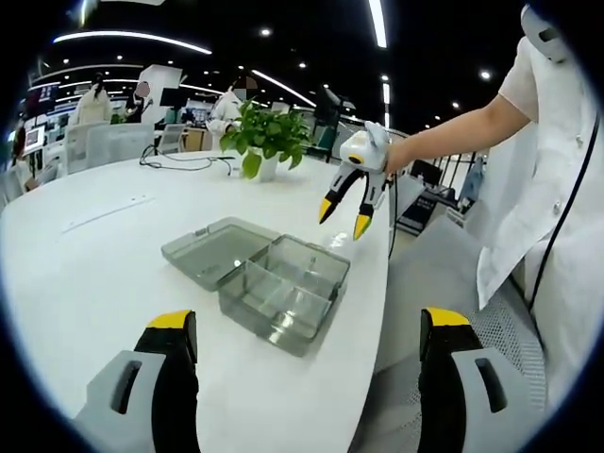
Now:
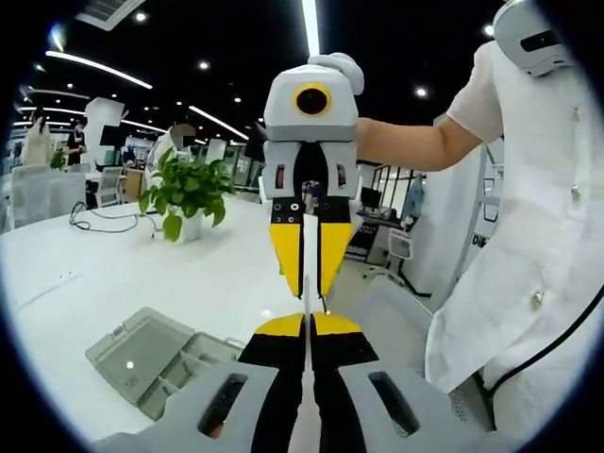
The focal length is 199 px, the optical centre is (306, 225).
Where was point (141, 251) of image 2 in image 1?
[218, 184]
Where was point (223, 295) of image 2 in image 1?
[300, 221]
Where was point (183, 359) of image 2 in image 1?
[268, 253]
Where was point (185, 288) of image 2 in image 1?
[264, 212]
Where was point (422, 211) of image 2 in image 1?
[479, 196]
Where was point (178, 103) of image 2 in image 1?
[240, 67]
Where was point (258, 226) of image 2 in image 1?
[326, 179]
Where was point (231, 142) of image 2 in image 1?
[294, 106]
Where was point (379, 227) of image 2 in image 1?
[437, 204]
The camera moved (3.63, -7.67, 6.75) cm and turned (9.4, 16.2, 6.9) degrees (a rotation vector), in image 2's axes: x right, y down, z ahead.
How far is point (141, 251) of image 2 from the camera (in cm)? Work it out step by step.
In image 1: (218, 184)
Lens distortion: too large to triangulate
Depth ≈ 43.4 cm
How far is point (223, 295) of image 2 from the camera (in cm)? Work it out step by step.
In image 1: (300, 221)
Lens distortion: too large to triangulate
Depth ≈ 39.0 cm
